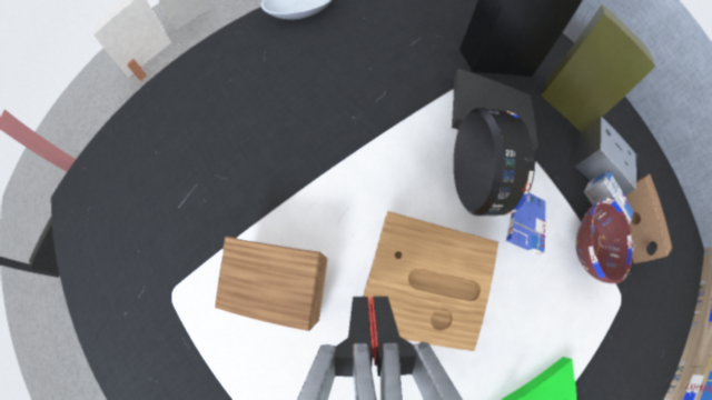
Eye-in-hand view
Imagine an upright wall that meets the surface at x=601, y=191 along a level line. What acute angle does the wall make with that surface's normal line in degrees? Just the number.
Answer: 90
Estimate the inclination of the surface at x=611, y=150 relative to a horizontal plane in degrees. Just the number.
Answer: 1
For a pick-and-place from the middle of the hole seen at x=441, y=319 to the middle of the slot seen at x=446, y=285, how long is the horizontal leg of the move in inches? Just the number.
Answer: 1
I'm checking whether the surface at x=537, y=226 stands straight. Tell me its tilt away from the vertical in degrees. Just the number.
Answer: 79
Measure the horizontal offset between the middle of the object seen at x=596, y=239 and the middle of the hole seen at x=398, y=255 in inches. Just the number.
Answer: 9
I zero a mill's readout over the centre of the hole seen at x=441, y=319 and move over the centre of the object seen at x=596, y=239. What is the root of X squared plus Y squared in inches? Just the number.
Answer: 8
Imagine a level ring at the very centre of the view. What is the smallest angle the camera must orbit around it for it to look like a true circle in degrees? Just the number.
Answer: 18
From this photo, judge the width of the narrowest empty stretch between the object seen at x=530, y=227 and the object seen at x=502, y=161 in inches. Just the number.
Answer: 1
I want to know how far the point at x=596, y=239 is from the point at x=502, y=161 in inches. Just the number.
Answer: 8
